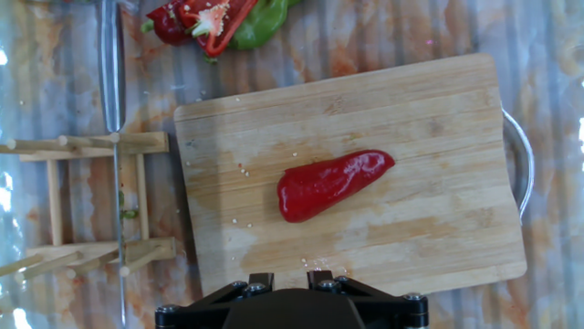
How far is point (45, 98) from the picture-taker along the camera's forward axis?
0.46 meters

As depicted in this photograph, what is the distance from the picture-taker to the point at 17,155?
45.9 cm

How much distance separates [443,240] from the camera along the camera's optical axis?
43.0 cm

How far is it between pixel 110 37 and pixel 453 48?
0.34 meters

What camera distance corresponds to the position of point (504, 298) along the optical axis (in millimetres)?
445

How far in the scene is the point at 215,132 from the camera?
436mm

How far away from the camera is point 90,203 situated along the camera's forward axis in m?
0.46

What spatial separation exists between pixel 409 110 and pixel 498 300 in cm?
22.6

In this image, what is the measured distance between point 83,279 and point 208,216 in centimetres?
16.0

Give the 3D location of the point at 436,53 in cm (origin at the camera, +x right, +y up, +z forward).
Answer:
(15.2, 12.6, 44.6)

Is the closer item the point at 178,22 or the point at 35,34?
the point at 178,22

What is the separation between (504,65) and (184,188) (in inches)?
14.56

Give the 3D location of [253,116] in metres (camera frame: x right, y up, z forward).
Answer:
(-0.045, 0.057, 0.435)

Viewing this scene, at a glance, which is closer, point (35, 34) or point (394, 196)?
point (394, 196)

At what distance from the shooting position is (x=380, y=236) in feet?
1.42

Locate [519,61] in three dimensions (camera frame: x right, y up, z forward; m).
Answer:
(0.240, 0.116, 0.443)

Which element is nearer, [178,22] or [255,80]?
[178,22]

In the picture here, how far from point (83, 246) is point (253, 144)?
21.2 cm

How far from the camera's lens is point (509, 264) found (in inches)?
16.95

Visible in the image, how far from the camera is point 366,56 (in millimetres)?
448

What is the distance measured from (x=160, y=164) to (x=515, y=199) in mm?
385
